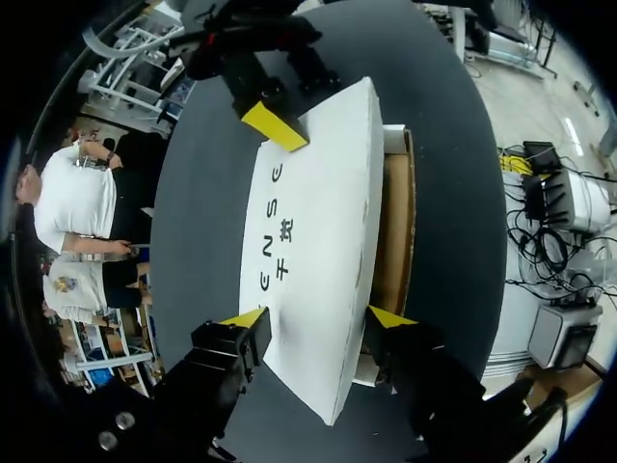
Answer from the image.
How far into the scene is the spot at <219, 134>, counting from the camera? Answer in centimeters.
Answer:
30.6 centimeters
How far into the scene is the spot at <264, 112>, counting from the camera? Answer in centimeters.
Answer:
9.3 centimeters
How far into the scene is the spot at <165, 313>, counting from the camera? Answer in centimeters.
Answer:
37.3 centimeters
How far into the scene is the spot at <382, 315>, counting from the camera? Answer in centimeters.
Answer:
9.7 centimeters
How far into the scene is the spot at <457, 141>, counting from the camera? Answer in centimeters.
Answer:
14.4 centimeters
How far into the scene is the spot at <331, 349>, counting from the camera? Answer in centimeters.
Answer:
10.1 centimeters
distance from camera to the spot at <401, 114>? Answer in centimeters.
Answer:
16.9 centimeters
